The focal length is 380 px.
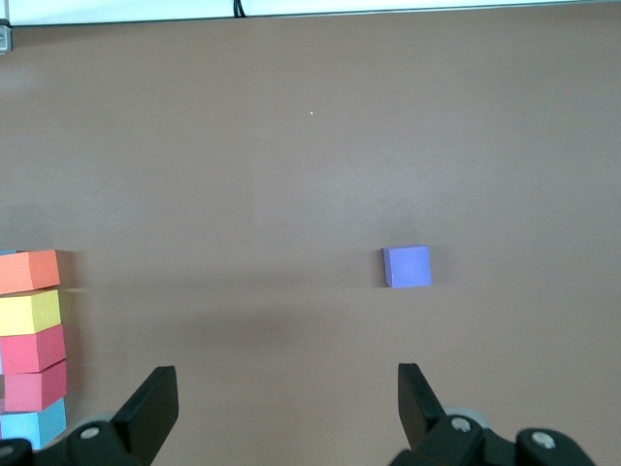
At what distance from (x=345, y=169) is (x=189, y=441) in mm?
536

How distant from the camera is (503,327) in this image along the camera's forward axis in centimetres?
62.3

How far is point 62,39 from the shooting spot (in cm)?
63.5

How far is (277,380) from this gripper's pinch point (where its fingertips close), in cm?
51.0

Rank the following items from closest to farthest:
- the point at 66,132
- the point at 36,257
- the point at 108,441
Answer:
the point at 108,441
the point at 36,257
the point at 66,132

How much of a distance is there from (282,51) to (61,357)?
0.640 metres

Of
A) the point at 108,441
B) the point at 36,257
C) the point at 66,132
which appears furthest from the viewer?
the point at 66,132

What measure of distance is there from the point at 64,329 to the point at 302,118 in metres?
0.546

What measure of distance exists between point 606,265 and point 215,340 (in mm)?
664

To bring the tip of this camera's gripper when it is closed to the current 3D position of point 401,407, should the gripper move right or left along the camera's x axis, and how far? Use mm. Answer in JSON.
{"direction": "right", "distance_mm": 45}

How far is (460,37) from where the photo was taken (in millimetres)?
614

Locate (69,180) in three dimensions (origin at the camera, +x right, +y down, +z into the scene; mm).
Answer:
(-417, -93, 637)

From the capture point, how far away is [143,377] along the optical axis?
641 mm

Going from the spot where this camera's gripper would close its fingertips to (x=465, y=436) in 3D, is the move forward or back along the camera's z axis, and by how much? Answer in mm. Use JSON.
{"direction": "back", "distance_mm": 65}

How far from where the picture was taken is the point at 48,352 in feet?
1.996

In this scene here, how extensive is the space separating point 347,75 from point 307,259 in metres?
0.314

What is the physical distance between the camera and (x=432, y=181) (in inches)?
24.47

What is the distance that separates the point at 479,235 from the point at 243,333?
42.9 centimetres

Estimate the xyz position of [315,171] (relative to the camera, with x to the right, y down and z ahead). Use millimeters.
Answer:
(5, -105, 626)

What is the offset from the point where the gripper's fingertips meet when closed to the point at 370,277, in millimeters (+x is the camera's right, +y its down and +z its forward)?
(106, 11, 464)

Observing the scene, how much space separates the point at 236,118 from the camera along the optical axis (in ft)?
2.059

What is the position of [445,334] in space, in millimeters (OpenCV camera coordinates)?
(222, 167, 626)

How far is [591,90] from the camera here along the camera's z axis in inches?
23.98

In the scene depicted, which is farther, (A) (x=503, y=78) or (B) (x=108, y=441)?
(A) (x=503, y=78)

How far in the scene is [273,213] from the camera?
0.629 m
